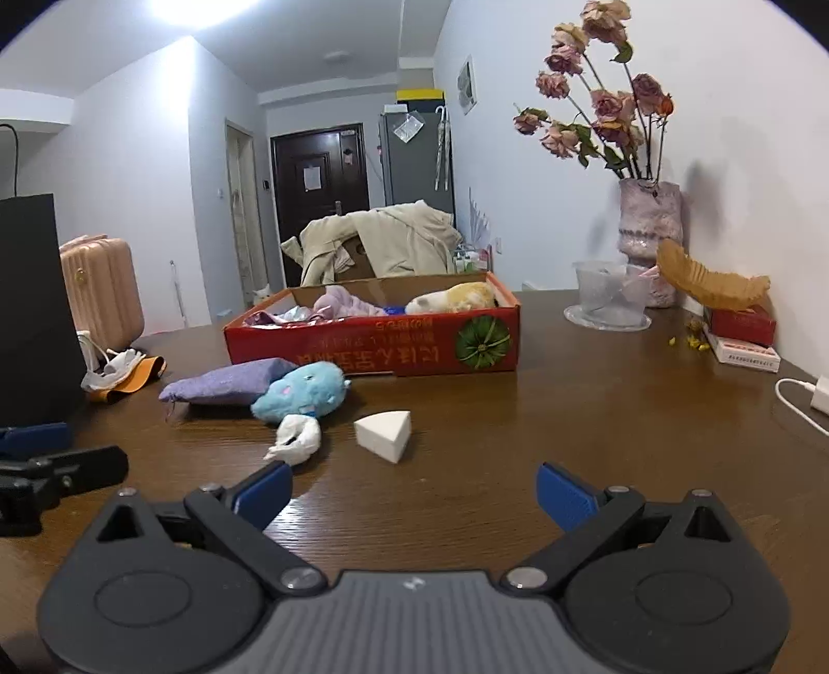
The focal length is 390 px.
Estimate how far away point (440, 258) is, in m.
1.180
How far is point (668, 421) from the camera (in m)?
0.287
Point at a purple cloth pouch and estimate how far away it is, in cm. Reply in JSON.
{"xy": [224, 382], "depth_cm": 33.9}
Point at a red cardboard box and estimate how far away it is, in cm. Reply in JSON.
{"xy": [373, 348], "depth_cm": 39.7}
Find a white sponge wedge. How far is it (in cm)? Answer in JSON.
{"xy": [383, 433], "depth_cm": 27.7}
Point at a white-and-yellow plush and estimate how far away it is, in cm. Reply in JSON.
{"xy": [453, 299], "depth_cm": 51.9}
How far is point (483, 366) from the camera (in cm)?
40.3
